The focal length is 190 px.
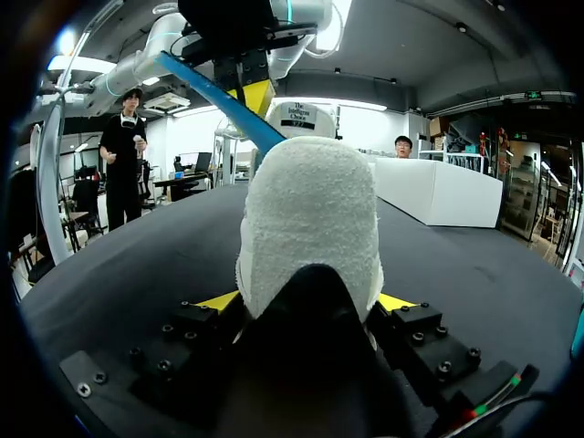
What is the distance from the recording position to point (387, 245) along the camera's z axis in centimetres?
26.3

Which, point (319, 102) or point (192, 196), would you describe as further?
point (319, 102)

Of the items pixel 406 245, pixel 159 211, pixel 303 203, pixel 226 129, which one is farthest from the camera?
pixel 226 129

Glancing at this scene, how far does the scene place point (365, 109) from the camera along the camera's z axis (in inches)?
157.73

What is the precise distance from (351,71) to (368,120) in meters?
1.388

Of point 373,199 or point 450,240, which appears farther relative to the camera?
point 450,240

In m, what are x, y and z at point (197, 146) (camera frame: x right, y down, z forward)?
(-2.972, -2.151, 4.361)

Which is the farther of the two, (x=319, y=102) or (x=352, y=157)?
(x=319, y=102)

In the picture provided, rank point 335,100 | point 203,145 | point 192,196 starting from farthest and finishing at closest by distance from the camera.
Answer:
1. point 203,145
2. point 335,100
3. point 192,196

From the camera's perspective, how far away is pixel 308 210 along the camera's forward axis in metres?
0.072

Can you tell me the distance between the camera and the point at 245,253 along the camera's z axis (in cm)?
8.3

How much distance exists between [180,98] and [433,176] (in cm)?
517.4

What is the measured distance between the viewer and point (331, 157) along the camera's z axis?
71mm

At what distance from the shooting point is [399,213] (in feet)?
1.461

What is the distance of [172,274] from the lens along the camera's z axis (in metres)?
0.166

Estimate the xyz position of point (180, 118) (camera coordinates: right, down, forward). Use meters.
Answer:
(-3.667, -3.113, 4.081)

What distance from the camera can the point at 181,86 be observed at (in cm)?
322.0

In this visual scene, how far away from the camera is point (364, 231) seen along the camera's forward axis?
0.248 feet

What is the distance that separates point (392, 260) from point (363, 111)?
494.4 centimetres

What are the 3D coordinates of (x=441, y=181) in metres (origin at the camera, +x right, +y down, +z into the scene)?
(0.284, -0.091, 0.321)

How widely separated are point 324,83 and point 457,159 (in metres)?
3.516

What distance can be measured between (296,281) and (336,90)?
5103mm

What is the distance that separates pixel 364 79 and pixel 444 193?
5.123 metres
